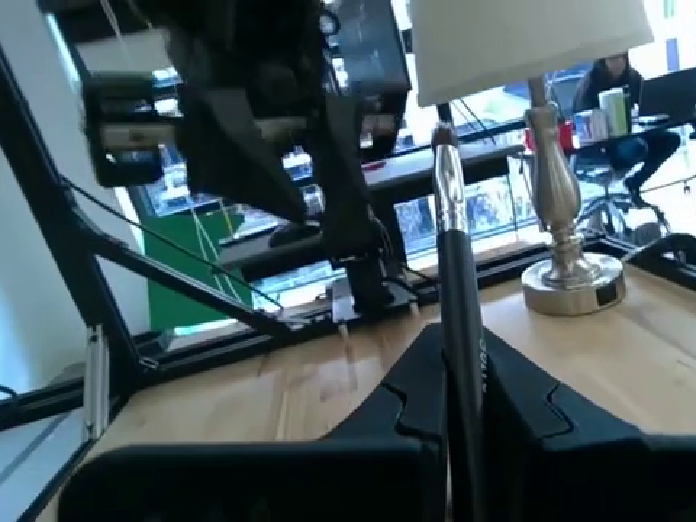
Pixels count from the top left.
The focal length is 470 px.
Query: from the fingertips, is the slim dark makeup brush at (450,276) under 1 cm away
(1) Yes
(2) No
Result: 2
